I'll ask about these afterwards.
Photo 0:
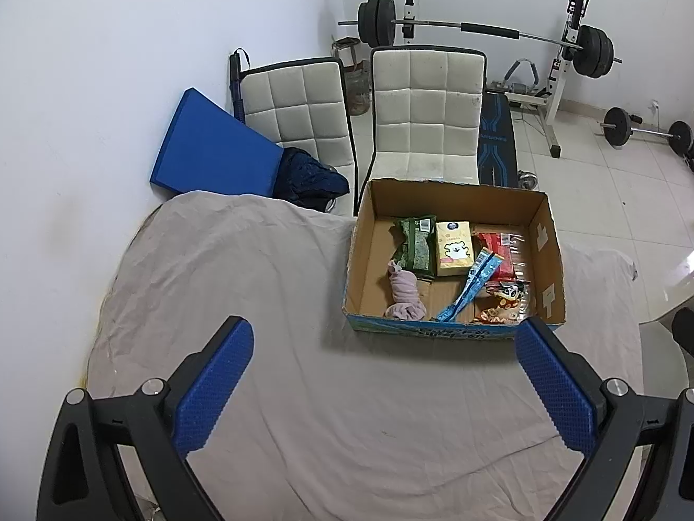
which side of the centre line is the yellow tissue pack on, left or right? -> right
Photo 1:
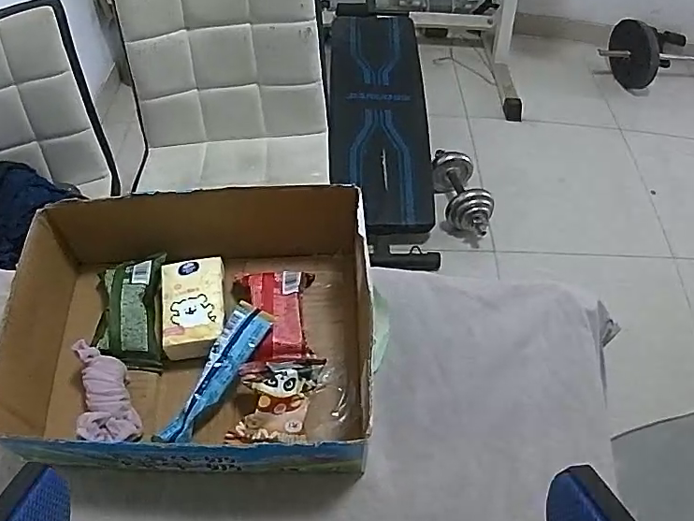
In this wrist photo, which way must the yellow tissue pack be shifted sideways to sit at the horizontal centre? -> right
